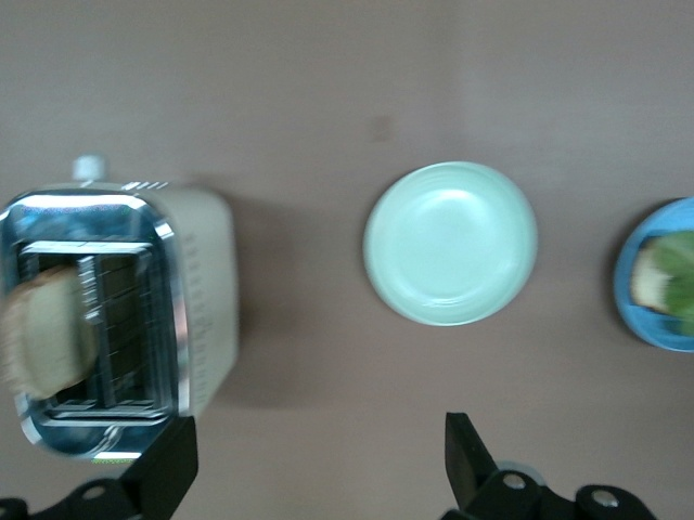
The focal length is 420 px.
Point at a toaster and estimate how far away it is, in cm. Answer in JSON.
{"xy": [148, 246], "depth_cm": 34.4}
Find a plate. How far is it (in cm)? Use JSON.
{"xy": [451, 232], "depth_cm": 51.7}
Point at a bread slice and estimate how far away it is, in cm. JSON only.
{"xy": [47, 338], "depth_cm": 33.6}
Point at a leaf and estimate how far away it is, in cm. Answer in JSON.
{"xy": [673, 255], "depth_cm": 49.4}
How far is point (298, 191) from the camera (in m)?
0.516
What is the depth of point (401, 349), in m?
0.553
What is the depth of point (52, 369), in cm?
34.3
